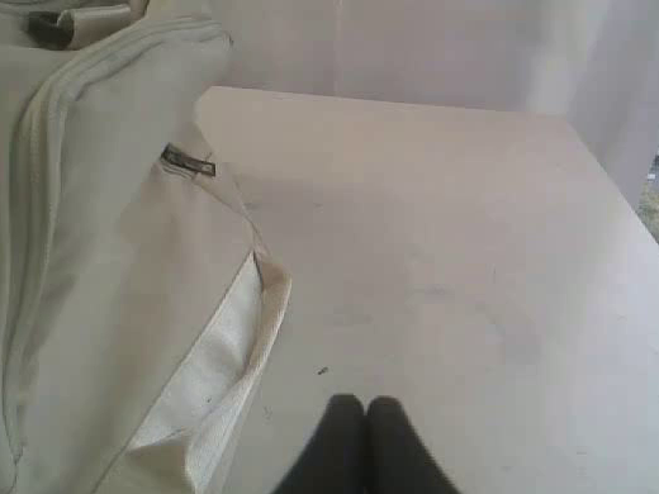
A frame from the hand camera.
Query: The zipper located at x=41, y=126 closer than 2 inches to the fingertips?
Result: No.
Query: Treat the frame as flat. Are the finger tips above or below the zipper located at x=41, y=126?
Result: Below.
